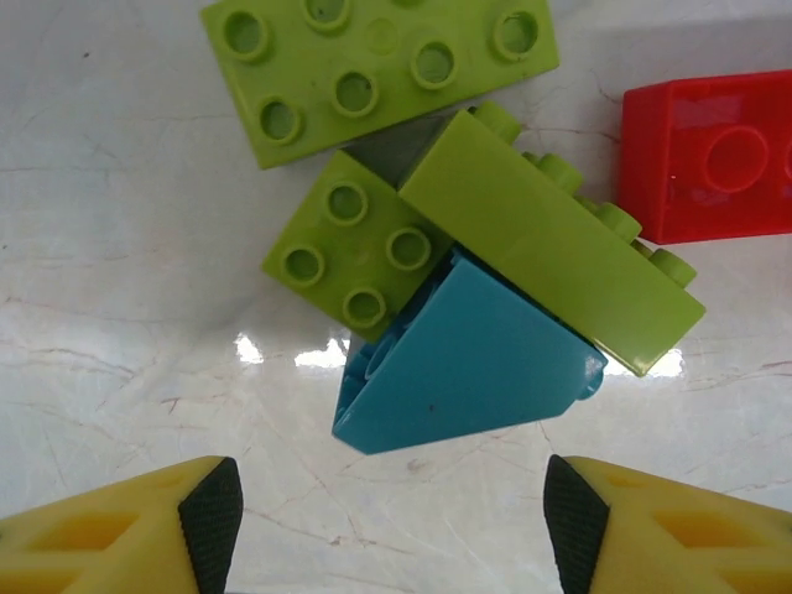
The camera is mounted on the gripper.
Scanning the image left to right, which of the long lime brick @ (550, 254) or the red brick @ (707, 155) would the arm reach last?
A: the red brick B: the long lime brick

A

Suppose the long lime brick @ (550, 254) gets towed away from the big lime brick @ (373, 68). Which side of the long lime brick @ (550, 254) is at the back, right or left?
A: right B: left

B

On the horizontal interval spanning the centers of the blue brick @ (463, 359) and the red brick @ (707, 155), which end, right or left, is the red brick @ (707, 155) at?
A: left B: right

B

